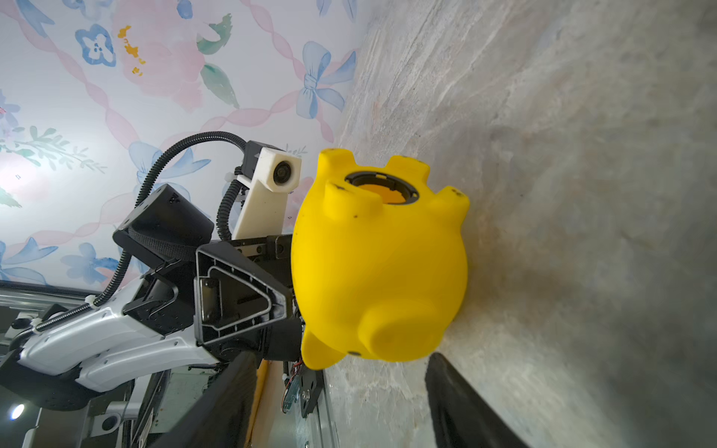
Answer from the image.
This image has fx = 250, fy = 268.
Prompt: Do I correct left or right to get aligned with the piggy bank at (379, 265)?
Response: Hmm, right.

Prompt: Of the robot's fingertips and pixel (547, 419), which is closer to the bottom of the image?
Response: Pixel (547, 419) is closer to the bottom edge than the robot's fingertips.

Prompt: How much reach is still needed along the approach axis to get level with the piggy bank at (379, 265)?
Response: Roughly 2.0 cm ahead of the tips.

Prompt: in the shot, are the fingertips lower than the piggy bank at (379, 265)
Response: Yes.

